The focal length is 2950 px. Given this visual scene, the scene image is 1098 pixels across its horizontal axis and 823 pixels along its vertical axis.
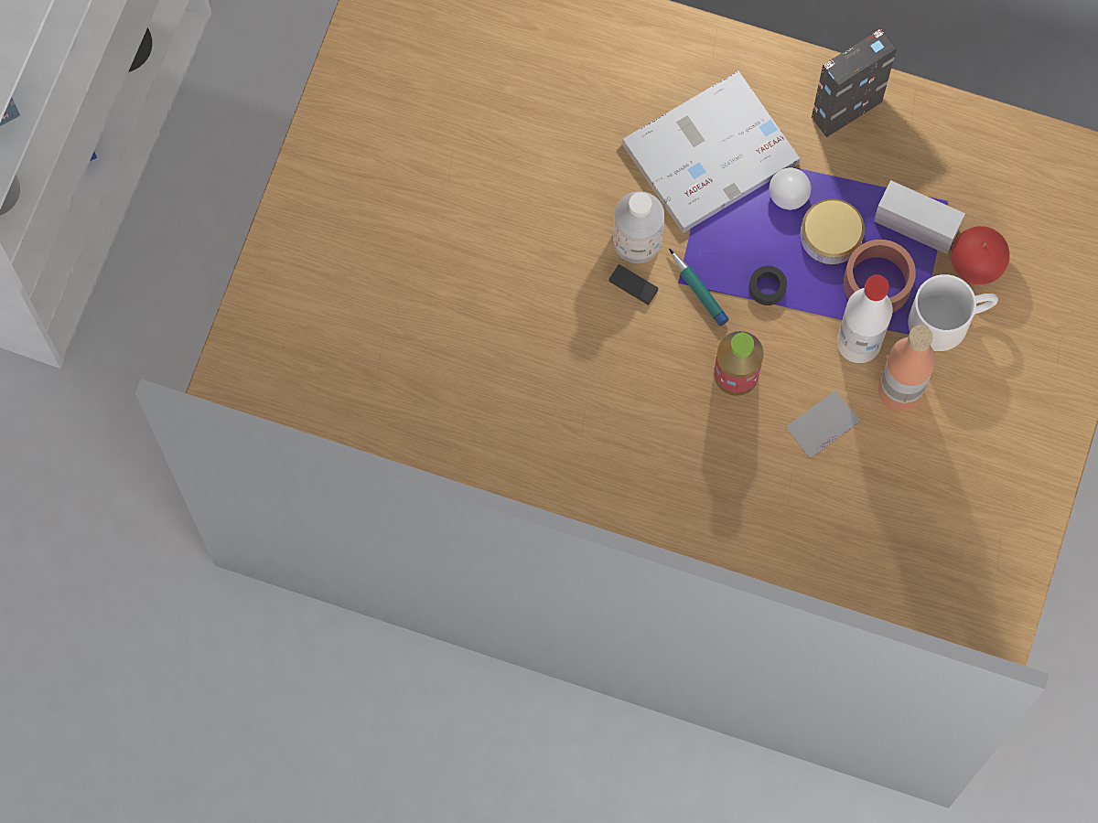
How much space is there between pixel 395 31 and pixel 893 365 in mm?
861

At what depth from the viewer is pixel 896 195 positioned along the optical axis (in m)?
3.974

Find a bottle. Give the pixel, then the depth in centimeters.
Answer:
(638, 227), 390.8 centimeters

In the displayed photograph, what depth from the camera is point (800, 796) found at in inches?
177.12

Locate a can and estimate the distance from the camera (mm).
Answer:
(832, 230), 3987 mm

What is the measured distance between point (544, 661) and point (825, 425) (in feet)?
2.397

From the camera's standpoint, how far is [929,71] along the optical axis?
456.8cm

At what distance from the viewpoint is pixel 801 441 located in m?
3.940

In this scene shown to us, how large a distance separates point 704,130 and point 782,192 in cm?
14.9

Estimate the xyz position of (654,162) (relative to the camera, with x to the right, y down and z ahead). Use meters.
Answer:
(0.144, -0.341, 4.033)

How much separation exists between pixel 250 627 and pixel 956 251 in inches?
51.38

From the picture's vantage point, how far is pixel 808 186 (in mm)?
3996

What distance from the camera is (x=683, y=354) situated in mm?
3976

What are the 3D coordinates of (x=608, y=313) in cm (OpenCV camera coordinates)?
(8.0, -13.3, 399.3)

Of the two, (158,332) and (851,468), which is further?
(158,332)

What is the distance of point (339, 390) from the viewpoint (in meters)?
3.962

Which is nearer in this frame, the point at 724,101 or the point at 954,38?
the point at 724,101

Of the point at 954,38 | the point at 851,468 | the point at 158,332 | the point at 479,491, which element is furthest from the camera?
the point at 158,332

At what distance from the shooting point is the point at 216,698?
454.4 cm
